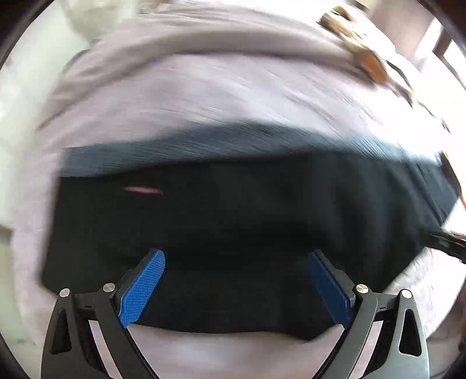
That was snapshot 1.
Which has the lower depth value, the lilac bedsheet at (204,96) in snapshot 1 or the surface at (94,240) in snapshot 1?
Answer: surface at (94,240) in snapshot 1
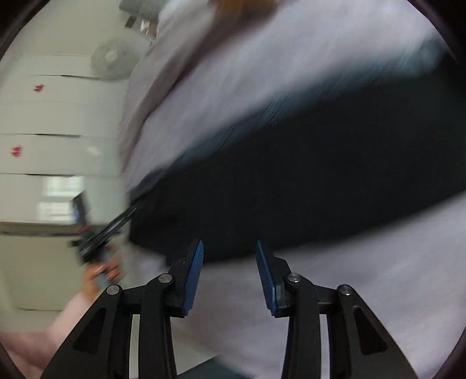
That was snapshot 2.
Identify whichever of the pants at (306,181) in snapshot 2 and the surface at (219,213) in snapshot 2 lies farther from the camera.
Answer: surface at (219,213) in snapshot 2
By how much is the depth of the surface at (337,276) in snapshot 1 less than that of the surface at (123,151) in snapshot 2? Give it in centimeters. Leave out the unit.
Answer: 44.9
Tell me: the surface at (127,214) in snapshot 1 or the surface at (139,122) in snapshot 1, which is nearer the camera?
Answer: surface at (127,214) in snapshot 1
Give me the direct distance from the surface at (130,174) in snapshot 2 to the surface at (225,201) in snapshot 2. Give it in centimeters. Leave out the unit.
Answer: 45.4
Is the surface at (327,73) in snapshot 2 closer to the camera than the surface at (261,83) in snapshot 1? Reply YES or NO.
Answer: YES
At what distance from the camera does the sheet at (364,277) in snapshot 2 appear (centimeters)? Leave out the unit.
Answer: 9.6
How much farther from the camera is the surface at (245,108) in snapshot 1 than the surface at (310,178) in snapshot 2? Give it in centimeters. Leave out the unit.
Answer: 10.6
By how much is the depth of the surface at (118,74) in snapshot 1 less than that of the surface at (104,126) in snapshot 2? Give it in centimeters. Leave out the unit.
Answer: 98.4
